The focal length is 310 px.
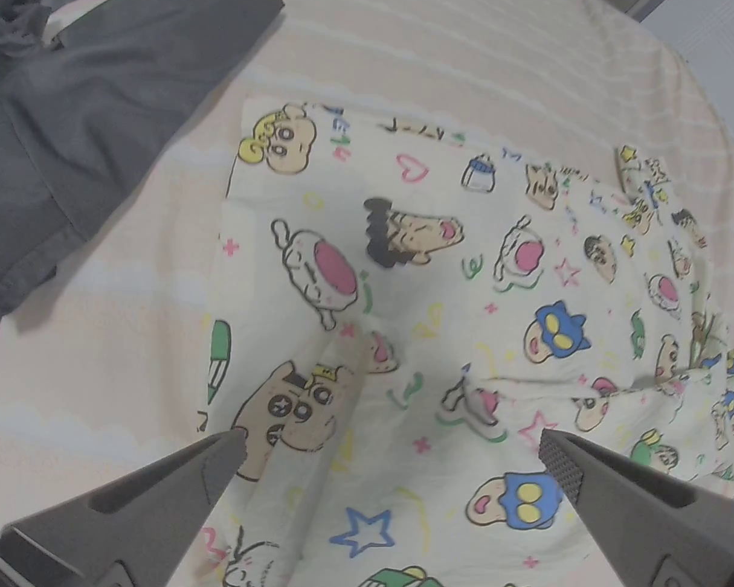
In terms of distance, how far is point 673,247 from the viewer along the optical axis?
0.882ft

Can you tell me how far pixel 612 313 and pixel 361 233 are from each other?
0.216 metres

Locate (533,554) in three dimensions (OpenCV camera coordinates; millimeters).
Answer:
(93, 153, 135)

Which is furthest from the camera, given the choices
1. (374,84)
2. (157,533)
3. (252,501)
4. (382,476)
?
(374,84)

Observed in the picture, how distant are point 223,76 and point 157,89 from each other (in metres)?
0.045

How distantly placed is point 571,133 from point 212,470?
406 mm

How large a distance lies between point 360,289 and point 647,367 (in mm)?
281

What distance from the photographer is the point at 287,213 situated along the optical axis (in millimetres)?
155

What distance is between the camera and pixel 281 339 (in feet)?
0.473

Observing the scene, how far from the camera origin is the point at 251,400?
0.134 meters

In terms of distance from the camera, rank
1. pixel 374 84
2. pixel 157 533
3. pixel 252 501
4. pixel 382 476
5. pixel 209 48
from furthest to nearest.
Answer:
pixel 374 84, pixel 209 48, pixel 382 476, pixel 252 501, pixel 157 533

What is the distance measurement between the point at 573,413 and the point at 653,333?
0.527 feet

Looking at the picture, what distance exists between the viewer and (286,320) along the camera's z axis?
5.73 inches

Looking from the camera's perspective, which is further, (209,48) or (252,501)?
(209,48)

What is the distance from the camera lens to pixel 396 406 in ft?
0.505

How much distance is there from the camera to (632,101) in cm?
38.3

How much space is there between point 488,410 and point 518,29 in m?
0.504

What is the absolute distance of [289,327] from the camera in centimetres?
14.6

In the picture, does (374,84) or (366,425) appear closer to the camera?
(366,425)

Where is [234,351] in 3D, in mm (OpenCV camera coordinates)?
(-60, 27, 137)

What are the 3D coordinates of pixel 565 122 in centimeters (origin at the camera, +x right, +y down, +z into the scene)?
(22.2, -19.4, 28.5)

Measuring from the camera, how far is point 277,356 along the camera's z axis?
0.143m

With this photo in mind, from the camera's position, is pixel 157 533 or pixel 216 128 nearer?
pixel 157 533
